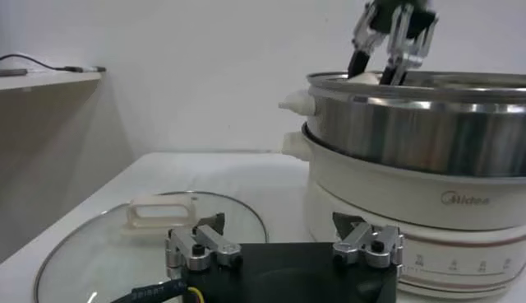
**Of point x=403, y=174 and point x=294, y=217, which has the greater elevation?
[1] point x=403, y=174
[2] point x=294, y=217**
[1] point x=403, y=174

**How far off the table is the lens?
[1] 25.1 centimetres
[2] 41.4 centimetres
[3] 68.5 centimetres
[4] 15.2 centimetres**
[1] 25.1 centimetres

